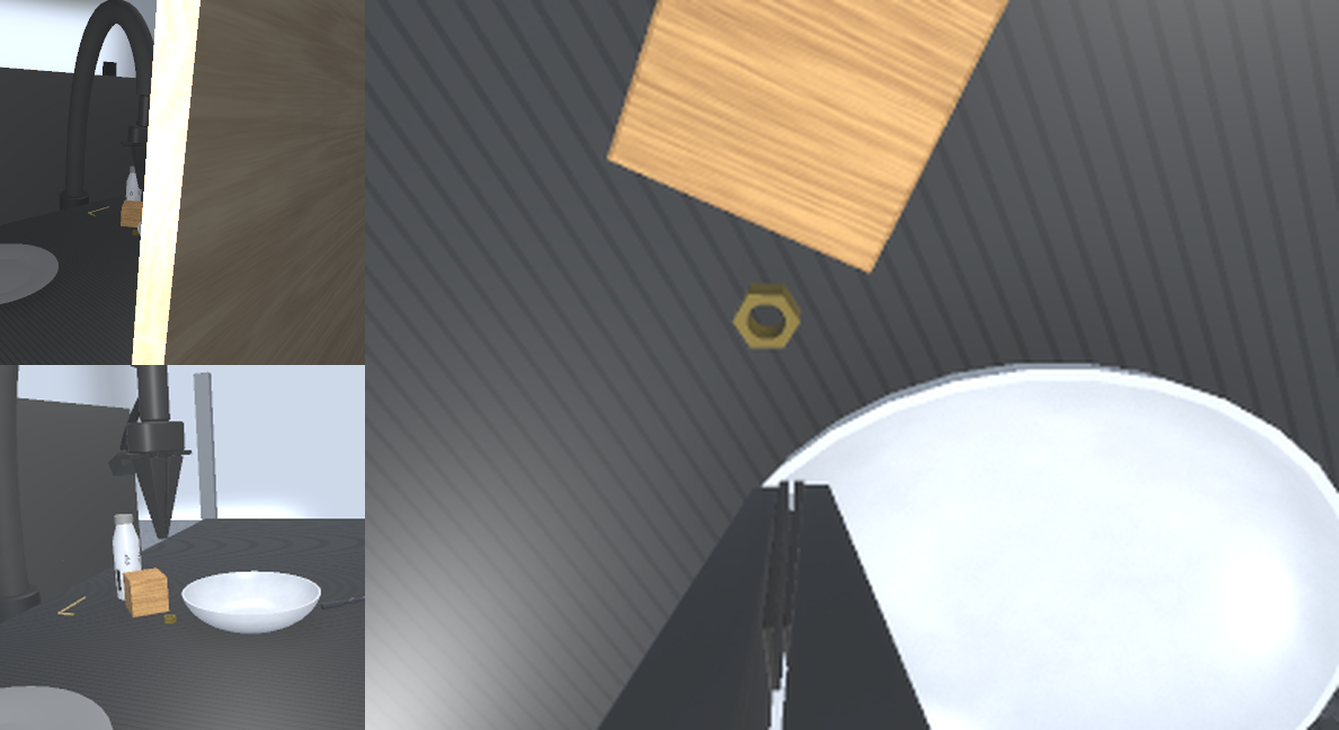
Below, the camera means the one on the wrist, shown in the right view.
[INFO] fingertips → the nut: 117 millimeters
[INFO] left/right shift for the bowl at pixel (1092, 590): right: 92 millimeters
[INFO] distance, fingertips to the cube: 81 millimeters
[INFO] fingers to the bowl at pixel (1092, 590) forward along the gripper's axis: 112 millimeters
